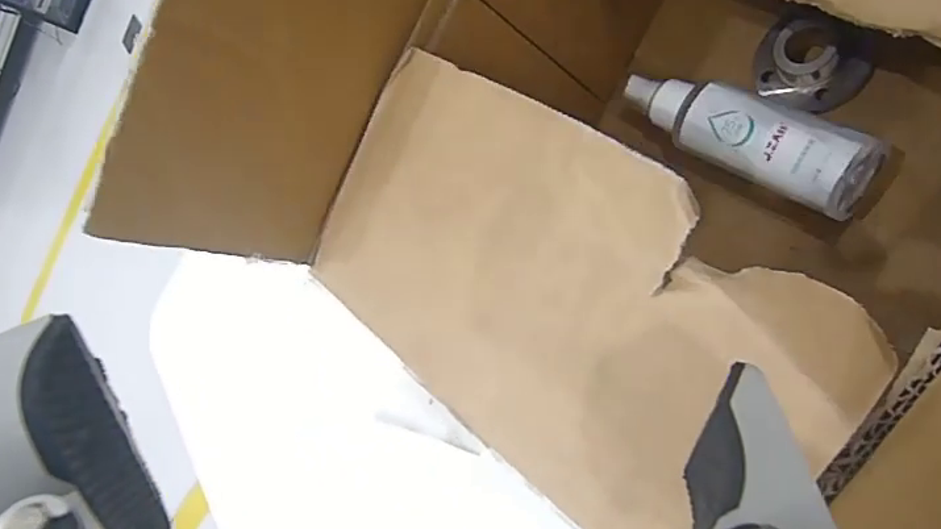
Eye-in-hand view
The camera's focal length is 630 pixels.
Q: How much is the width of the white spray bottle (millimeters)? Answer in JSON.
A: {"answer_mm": 38}
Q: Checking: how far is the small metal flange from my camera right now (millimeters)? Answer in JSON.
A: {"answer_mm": 316}
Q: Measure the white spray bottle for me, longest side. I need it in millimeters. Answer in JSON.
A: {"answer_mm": 141}
